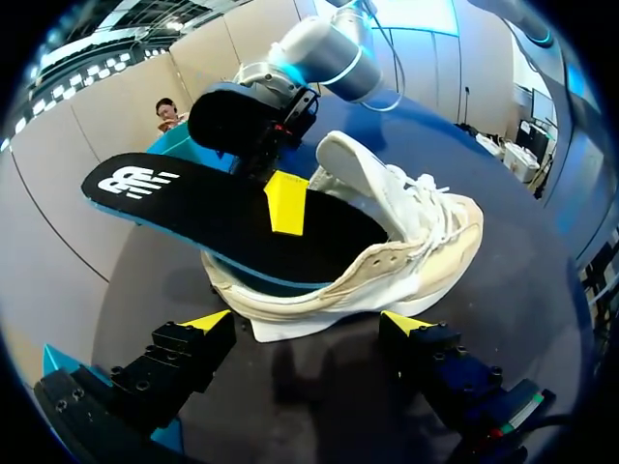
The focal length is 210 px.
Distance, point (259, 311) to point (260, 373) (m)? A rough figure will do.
0.09
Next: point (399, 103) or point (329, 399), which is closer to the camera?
point (329, 399)
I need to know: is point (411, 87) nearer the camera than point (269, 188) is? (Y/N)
N.
